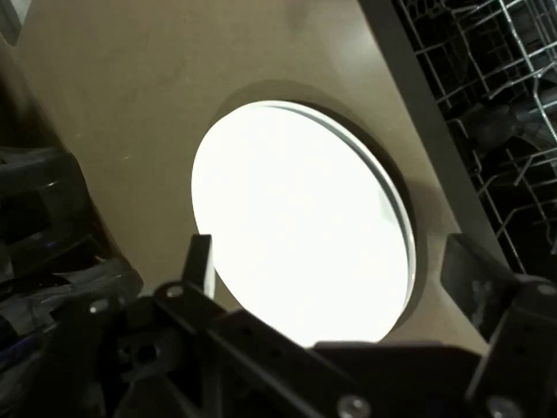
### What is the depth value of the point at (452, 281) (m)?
0.159 m

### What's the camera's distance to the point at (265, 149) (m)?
0.308 m

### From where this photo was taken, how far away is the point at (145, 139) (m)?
0.443 m

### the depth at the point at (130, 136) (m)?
0.456 m

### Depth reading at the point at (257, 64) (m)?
0.309 m

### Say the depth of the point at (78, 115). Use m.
0.517 m

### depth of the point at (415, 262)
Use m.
0.268 m

